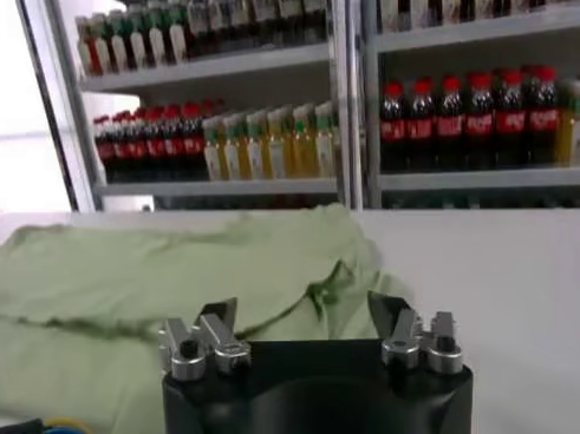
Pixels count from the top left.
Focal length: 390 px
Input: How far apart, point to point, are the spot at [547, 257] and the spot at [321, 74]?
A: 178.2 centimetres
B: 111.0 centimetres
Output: B
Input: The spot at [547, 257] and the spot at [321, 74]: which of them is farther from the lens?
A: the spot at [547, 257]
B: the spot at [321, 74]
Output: B
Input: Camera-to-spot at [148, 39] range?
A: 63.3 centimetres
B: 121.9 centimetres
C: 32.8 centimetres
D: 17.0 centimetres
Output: B
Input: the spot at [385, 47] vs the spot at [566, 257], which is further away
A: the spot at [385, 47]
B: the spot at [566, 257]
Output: A
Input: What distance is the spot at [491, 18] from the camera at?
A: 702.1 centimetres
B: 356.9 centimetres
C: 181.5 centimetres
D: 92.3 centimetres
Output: D
